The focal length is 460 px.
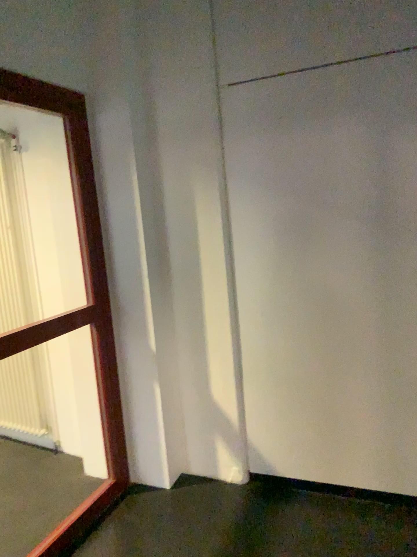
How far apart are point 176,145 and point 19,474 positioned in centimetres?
222

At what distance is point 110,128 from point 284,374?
157cm

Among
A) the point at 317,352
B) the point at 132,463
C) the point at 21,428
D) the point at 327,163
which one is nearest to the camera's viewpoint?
the point at 327,163

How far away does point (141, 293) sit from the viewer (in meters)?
2.52

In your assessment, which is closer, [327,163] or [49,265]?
[327,163]

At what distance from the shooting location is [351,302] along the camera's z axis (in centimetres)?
224

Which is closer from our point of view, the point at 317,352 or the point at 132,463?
the point at 317,352

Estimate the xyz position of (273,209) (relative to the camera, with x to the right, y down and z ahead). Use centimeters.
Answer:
(33, -32, 232)

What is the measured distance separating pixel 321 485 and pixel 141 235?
5.40ft

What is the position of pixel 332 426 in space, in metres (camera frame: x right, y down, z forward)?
(0.64, 0.79, 2.37)

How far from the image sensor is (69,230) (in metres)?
2.60

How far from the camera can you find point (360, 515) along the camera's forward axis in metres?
2.25

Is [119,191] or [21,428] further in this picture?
[21,428]

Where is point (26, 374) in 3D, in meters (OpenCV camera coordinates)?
(-1.24, 0.69, 3.15)

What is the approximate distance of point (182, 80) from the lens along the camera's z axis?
238 centimetres

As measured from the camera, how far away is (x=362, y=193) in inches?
84.4

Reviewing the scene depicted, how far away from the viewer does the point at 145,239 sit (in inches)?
99.7

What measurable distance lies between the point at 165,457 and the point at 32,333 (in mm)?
1104

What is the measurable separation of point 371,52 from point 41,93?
1.49m

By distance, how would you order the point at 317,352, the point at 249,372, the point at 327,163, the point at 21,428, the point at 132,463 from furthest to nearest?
the point at 21,428, the point at 132,463, the point at 249,372, the point at 317,352, the point at 327,163

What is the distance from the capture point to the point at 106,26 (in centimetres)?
232

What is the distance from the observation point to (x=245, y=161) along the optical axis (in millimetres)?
2338

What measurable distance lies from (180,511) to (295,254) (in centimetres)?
145
